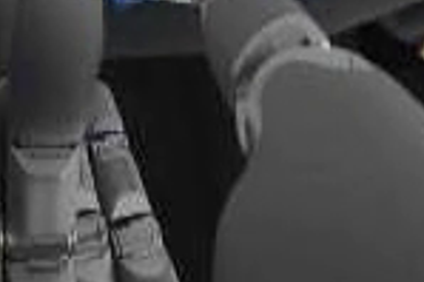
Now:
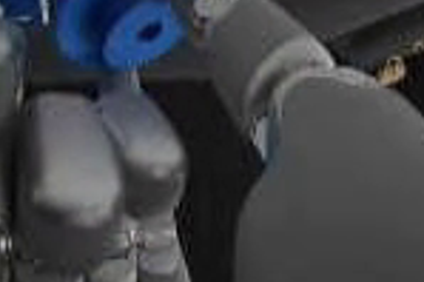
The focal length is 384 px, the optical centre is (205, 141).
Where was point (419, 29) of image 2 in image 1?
out of view
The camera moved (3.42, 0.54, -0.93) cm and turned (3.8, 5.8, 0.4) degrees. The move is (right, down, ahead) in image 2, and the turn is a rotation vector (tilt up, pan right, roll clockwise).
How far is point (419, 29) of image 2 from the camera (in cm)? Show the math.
In image 1: out of view, so can't triangulate
Depth ≈ 122.0 cm
